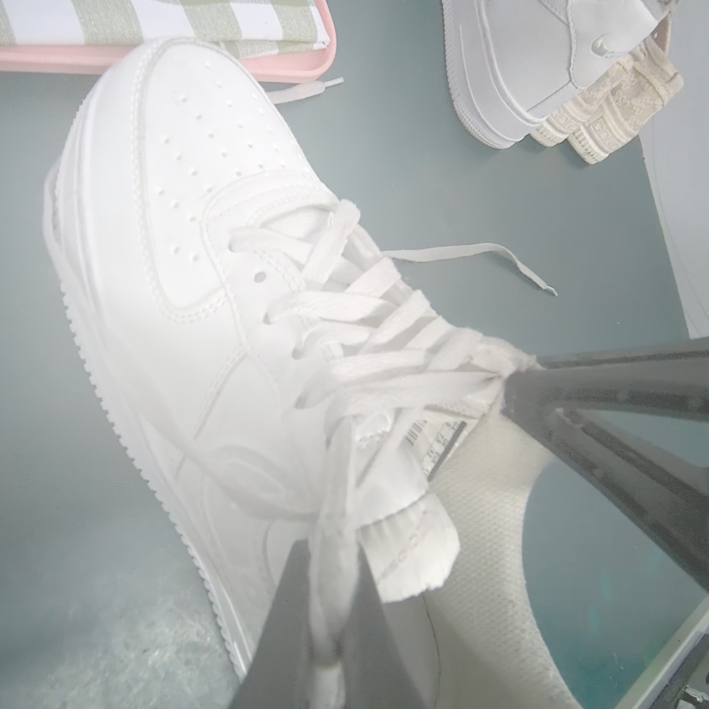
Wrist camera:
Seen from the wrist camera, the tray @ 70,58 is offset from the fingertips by 0.10 m left.
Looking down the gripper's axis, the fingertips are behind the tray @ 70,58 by 0.13 m.
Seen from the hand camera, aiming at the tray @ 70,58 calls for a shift up.
